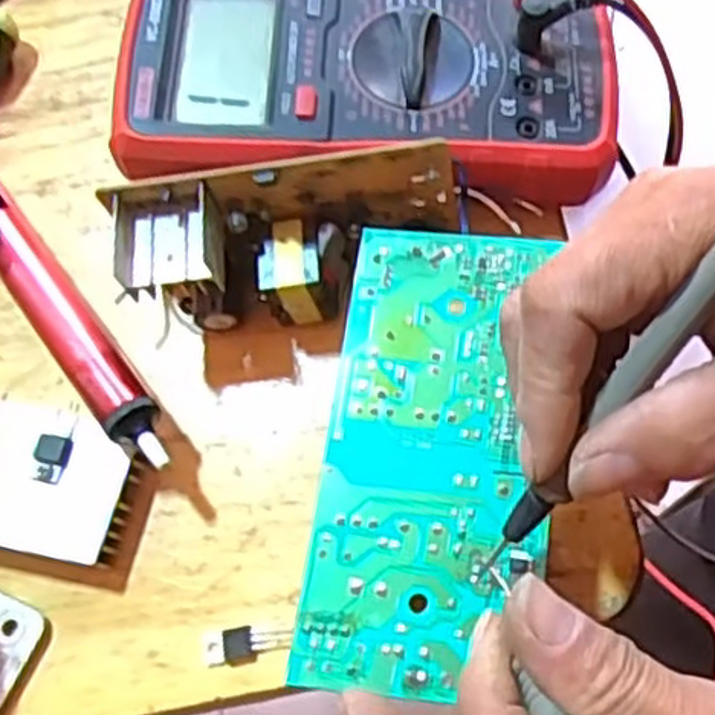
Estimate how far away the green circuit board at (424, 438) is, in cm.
30.4
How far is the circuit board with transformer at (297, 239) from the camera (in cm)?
34.1
